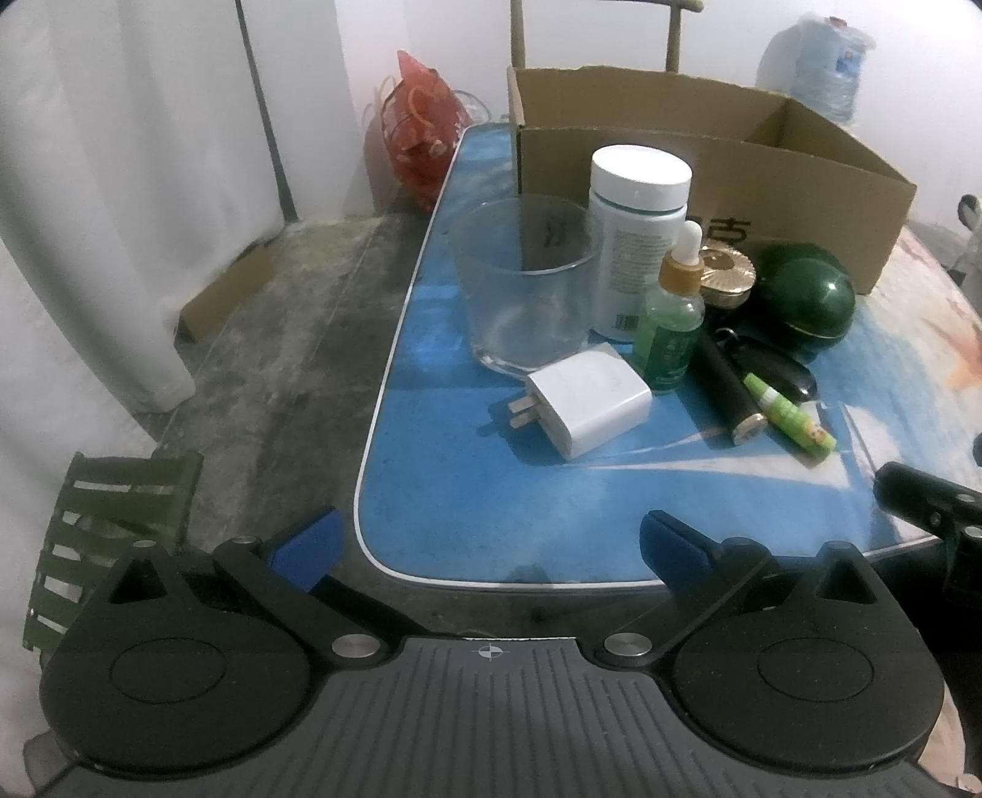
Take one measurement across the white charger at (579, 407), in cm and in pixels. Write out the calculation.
Real span: about 4.5 cm
Opposite edges: (557, 362), (599, 445)
Span in pixels = sqrt((599 - 557)^2 + (445 - 362)^2) = 93 px
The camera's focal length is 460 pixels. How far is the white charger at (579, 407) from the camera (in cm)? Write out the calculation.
Distance from the camera = focal length * real span / span in pixels = 460 * 4.5 / 93 = 22.3 cm
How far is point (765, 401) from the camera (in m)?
0.222
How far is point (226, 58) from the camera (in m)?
0.751
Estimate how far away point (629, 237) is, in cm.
20.8
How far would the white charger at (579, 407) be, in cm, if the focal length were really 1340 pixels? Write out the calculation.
Distance from the camera = focal length * real span / span in pixels = 1340 * 4.5 / 93 = 64.8 cm
